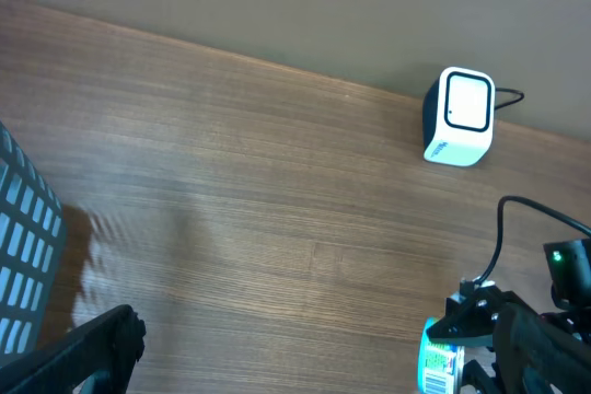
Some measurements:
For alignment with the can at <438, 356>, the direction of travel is right.
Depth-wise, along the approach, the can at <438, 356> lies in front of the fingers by 15.4 cm.
